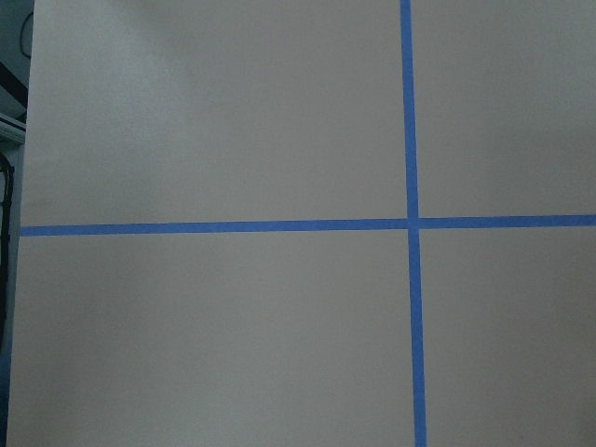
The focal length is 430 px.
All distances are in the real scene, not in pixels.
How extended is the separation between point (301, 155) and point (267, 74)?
0.300 ft

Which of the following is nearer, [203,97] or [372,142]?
[372,142]

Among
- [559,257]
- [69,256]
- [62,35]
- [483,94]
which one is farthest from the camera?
[62,35]

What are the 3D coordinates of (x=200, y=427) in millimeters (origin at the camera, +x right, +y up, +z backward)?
(-91, -190, -404)

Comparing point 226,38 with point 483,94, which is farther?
point 226,38

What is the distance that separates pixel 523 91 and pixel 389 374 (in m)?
0.288

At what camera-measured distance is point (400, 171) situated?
40.7 cm

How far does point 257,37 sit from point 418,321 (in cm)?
32.1

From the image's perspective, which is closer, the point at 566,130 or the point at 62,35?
the point at 566,130

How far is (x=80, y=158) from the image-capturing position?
0.453 metres

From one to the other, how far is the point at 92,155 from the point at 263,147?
0.182m

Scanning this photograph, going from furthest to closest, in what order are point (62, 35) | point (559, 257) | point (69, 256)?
point (62, 35) > point (69, 256) > point (559, 257)

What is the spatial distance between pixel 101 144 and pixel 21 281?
0.163 m

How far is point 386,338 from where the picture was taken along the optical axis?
1.284ft

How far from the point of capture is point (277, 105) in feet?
1.413

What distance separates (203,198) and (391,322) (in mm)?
216

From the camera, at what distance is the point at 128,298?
428 mm

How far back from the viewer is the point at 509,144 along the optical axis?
39.6 centimetres

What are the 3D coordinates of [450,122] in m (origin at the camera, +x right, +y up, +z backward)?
(0.143, 0.097, -0.406)

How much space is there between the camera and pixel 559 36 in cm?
40.1

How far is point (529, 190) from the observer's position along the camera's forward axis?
389 millimetres

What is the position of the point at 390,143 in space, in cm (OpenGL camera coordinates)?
(8.8, 7.7, -41.1)

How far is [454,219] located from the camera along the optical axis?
395 mm
